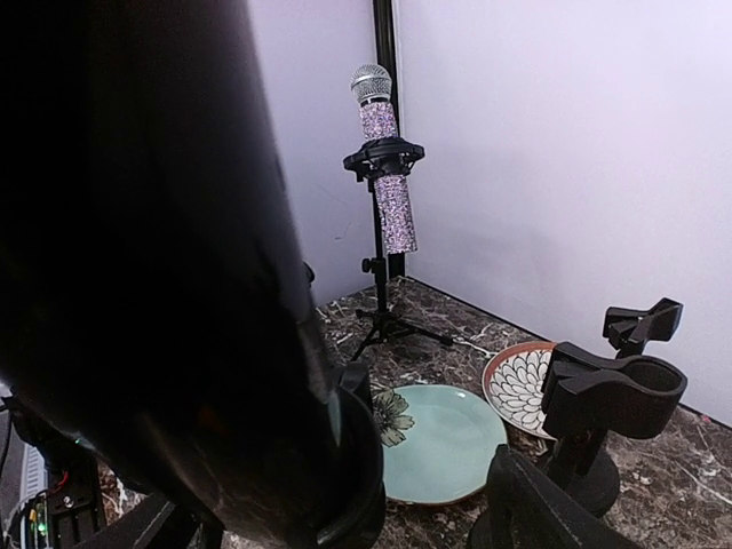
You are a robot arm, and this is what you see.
- Determine if the end effector, advanced 0.74 m along its pointing direction, would still be short of the clip stand seen at (390, 154).
- No
- In its own camera frame, must the tool tip rise or drop to point straight at the microphone seen at (370, 82)?
- Up
- vertical distance from gripper axis to the clip stand seen at (390, 154) (tool frame) (m)?
- Up: 0.025 m
- Compute the depth of the microphone seen at (370, 82) in camera coordinates. Report lengths in m.
- 0.425 m
- From the wrist camera, does the clip stand seen at (390, 154) show up left or right of the gripper?
- Right
